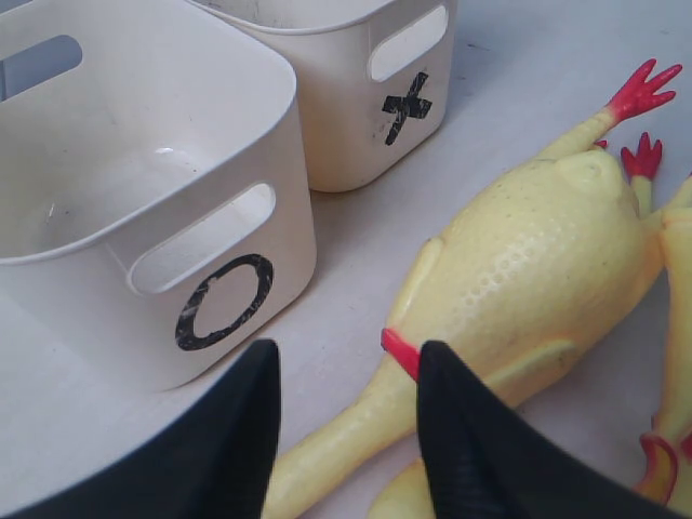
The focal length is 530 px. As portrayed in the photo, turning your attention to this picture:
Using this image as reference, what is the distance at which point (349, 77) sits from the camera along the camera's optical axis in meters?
0.335

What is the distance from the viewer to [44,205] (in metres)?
0.429

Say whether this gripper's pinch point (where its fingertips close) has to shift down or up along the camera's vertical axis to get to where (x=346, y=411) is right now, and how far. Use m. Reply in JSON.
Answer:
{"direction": "down", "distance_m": 0.047}

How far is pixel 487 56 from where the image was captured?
52.6cm

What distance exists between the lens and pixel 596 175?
215 mm

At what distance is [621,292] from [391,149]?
0.224m

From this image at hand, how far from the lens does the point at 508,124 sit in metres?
0.454

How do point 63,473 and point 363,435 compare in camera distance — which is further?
point 63,473

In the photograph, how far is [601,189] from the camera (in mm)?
215

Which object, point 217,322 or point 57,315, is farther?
point 217,322

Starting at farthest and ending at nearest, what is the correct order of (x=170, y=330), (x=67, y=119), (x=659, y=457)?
(x=67, y=119) > (x=170, y=330) > (x=659, y=457)

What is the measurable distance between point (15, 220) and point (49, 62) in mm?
153

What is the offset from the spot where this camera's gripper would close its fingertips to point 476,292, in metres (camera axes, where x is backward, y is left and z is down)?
(-0.103, -0.053, -0.008)

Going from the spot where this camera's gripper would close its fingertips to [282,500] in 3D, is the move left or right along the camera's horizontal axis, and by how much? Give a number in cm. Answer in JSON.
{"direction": "left", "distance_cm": 2.8}

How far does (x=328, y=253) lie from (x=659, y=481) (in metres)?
0.231

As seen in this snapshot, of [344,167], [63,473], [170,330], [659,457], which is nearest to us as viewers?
[659,457]

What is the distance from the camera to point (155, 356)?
0.923 feet

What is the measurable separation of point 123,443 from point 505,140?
352 mm

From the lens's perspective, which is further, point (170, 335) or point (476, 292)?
point (170, 335)

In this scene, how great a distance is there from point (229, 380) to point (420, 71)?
13.05 inches

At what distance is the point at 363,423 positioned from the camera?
0.760 ft

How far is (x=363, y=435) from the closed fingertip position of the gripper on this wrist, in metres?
0.125

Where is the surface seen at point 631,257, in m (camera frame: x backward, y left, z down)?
(-0.221, -0.118, 0.009)

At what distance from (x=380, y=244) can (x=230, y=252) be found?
0.137m

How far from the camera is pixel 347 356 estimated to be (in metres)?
0.325

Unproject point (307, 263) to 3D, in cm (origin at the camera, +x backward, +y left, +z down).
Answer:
(-34.1, 2.4, 1.8)

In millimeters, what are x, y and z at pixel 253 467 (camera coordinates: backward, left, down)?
(-93, 16, 40)
